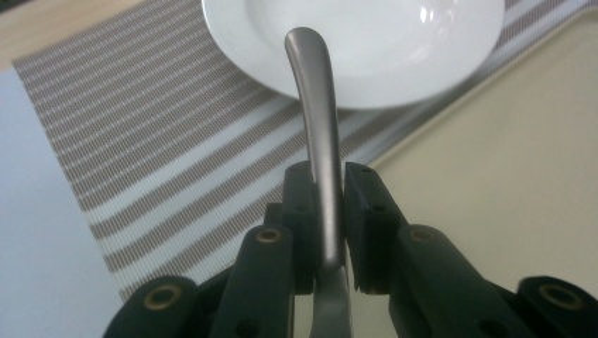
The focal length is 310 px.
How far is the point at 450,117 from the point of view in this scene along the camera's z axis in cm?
20.5

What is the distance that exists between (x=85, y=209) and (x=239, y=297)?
0.183 meters

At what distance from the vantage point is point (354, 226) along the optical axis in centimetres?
8.2

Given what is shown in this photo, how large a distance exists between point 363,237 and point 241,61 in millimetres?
151

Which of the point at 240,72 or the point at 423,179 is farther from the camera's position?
the point at 240,72

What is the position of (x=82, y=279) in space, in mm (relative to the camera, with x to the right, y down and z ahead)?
(-124, 63, 174)

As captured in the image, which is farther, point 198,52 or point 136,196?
point 198,52

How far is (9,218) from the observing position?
18.7 centimetres

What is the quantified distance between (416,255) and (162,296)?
5.1cm

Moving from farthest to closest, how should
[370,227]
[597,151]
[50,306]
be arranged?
[597,151] > [50,306] > [370,227]

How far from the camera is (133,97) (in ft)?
0.728

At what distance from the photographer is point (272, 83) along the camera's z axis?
0.183m

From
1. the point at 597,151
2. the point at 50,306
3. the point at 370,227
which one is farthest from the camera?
the point at 597,151

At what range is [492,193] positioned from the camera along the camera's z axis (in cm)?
18.9

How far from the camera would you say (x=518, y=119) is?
20.8 cm

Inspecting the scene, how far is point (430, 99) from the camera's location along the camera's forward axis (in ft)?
0.715

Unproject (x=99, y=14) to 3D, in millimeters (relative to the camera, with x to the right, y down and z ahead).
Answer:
(-182, -141, 276)

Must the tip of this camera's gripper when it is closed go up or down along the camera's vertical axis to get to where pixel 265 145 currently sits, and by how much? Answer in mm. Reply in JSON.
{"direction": "up", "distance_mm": 23}

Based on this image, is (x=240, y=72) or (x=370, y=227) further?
(x=240, y=72)

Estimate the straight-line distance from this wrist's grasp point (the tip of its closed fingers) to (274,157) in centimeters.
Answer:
9.4

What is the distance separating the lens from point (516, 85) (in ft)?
0.716

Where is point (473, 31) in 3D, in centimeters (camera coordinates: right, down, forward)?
(11.7, -9.2, 20.4)

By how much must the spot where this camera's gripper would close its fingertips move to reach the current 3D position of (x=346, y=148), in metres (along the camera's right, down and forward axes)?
(0.022, -0.021, 0.091)

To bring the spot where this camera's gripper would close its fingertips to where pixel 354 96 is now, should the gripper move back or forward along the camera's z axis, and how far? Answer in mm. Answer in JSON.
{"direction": "forward", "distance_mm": 70}

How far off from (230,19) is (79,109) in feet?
0.415

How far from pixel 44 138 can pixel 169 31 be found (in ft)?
0.395

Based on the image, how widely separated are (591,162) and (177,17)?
31.9 centimetres
